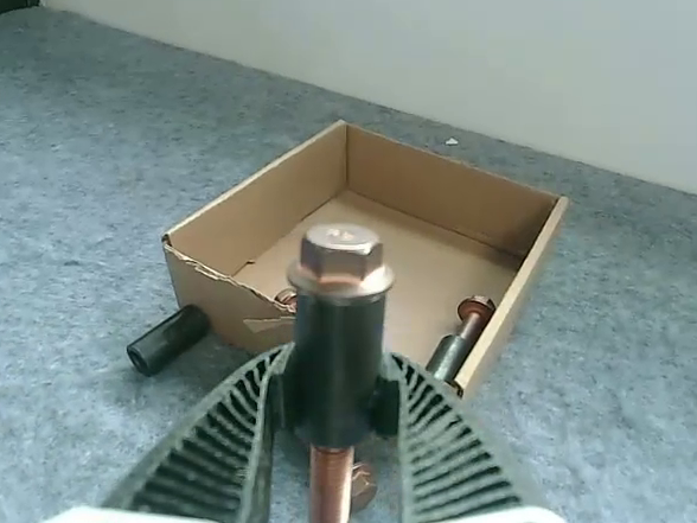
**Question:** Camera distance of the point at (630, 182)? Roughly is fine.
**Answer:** Looks like 16 inches.

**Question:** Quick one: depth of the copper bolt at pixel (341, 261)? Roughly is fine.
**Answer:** Roughly 4 inches.

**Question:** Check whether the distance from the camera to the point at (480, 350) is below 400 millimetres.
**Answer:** yes

